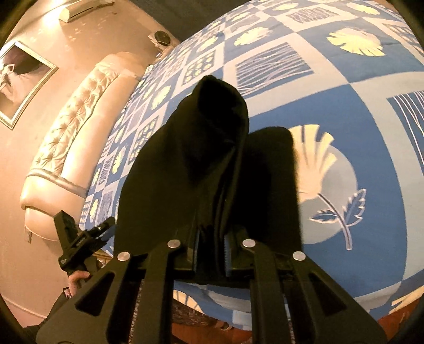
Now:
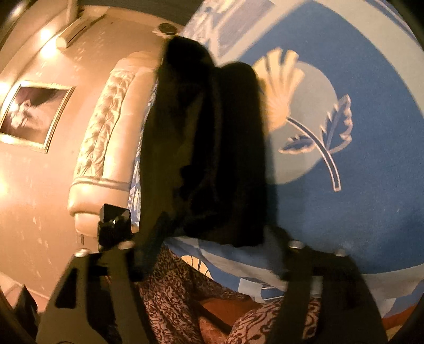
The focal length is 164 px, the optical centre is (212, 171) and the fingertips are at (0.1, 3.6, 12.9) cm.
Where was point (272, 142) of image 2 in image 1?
[304, 210]
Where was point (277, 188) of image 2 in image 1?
[307, 246]
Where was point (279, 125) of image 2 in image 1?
[311, 197]
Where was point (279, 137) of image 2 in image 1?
[310, 208]
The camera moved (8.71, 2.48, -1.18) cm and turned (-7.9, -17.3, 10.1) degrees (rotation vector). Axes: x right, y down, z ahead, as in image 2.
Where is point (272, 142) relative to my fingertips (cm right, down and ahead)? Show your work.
Same point in image 1: (304, 210)
Lens distortion: too large to triangulate
Estimated depth: about 12.6 cm
Right of the camera: about 4.9 cm
Down from the camera: about -2.4 cm
From the fingertips = (right, down, depth) - fingertips = (4.9, -2.4, 12.6) - (0.1, 3.6, 12.9) = (4.8, -6.0, -0.3) cm
Between the fingers? no
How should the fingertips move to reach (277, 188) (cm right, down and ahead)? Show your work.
Same point in image 1: (307, 246)
Lens distortion: too large to triangulate
Estimated depth: about 11.3 cm
Right of the camera: about 4.8 cm
Down from the camera: about 1.2 cm
From the fingertips = (right, down, depth) - fingertips = (4.8, 1.2, 11.3) - (0.1, 3.6, 12.9) = (4.7, -2.4, -1.6) cm
Between the fingers? no
